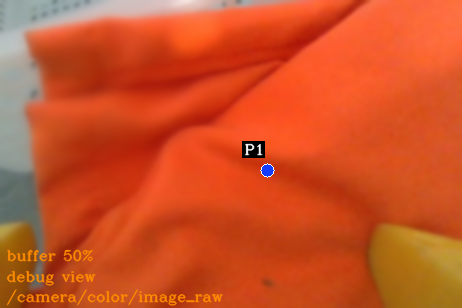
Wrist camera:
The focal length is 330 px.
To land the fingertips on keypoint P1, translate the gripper 0.017 metres to the right, 0.019 metres up and 0.006 metres forward.
